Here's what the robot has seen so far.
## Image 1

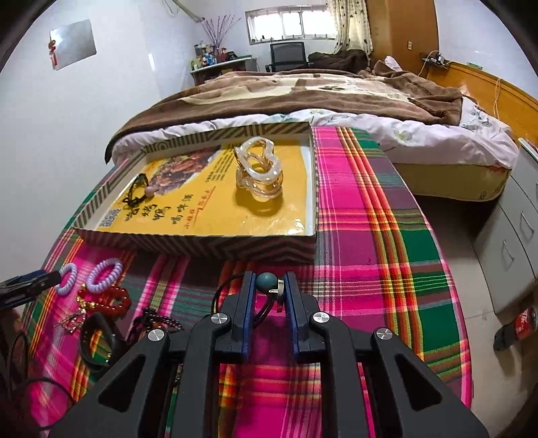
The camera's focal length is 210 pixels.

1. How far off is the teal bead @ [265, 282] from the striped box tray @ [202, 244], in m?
0.068 m
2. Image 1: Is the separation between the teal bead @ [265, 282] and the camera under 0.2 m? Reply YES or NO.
YES
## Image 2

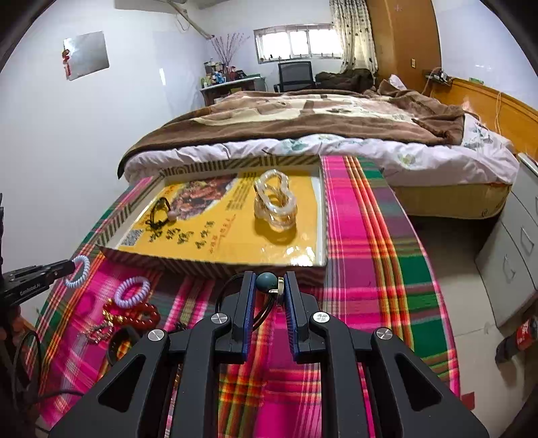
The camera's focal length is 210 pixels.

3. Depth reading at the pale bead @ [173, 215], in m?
0.292 m
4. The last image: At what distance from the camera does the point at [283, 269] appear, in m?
0.175 m
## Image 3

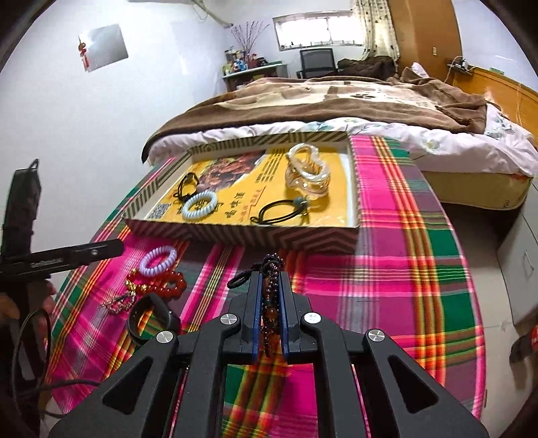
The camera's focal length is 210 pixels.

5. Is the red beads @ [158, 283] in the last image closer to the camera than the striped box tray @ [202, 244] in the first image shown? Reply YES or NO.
NO
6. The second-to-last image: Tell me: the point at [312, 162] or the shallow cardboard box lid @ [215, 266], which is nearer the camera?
The shallow cardboard box lid @ [215, 266]
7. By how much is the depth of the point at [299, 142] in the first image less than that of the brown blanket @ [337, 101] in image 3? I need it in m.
0.465 m
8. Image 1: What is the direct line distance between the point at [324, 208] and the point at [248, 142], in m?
0.124 m
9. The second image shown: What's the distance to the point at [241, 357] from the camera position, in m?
0.063 m
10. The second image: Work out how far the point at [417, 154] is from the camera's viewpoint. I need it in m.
0.516 m
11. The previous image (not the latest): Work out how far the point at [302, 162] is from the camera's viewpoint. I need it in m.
0.343 m
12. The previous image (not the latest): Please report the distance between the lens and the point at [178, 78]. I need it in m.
1.708 m
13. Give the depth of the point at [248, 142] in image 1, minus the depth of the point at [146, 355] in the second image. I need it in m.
0.192 m
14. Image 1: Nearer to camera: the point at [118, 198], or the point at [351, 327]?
The point at [351, 327]
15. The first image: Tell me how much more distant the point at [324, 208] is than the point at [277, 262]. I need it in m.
0.038 m
